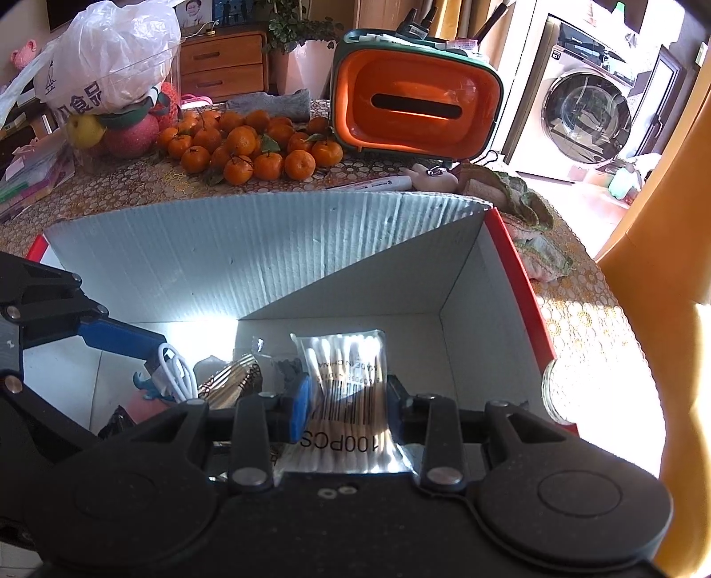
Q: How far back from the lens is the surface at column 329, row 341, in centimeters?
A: 14.8 centimeters.
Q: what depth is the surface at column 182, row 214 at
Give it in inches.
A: 6.1 inches.
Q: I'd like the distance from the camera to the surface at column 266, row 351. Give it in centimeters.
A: 22.4 centimeters.
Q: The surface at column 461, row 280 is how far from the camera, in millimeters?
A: 206 millimeters.
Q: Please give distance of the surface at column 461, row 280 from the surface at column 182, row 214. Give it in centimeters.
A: 17.1 centimeters.
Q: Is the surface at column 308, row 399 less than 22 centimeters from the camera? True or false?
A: True.
